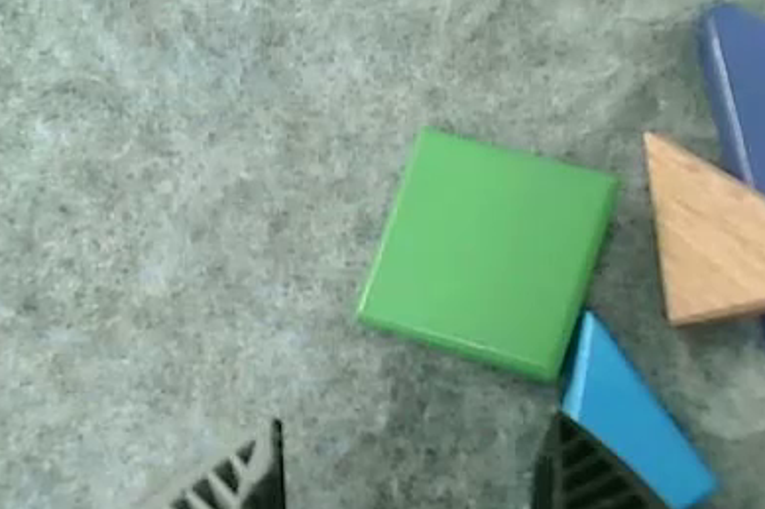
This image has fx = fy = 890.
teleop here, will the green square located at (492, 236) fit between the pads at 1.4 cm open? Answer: No.
